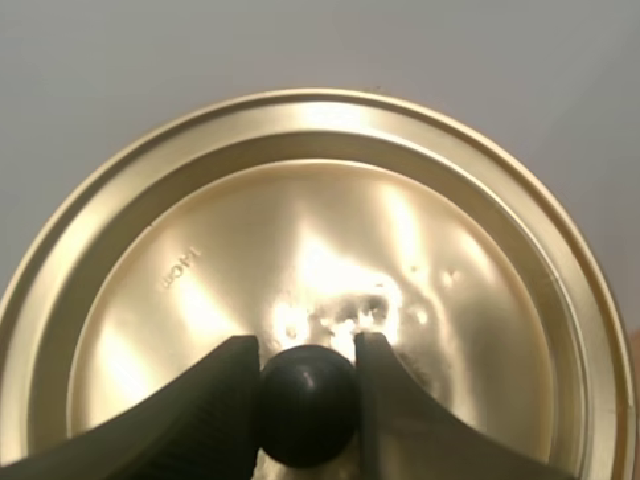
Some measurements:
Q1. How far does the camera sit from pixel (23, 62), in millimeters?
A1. Approx. 244 mm.

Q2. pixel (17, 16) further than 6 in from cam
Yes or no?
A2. Yes.

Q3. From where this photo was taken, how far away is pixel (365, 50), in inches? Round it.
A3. Approx. 10 in.

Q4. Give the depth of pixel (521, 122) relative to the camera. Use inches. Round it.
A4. Approx. 13 in.

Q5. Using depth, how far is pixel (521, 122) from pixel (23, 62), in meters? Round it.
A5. Approx. 0.28 m.

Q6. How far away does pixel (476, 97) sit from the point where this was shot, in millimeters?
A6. Approx. 302 mm.

